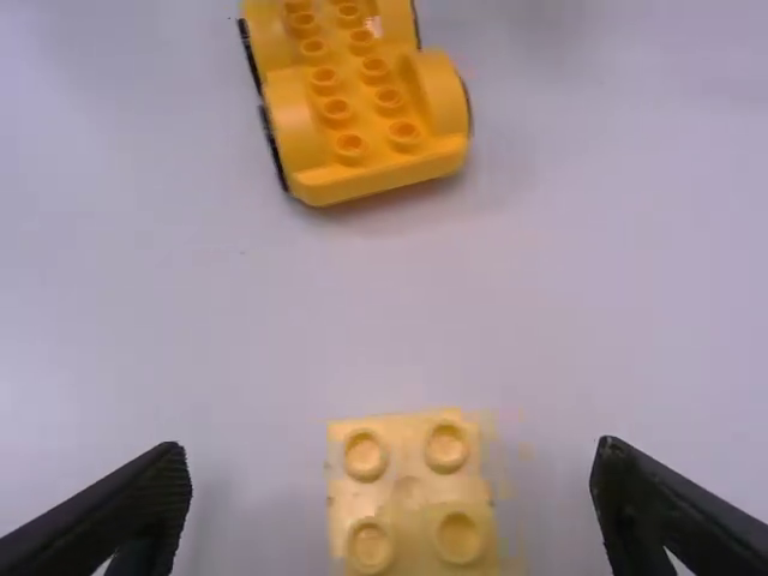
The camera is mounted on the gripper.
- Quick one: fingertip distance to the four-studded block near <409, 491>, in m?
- Approximately 0.007 m
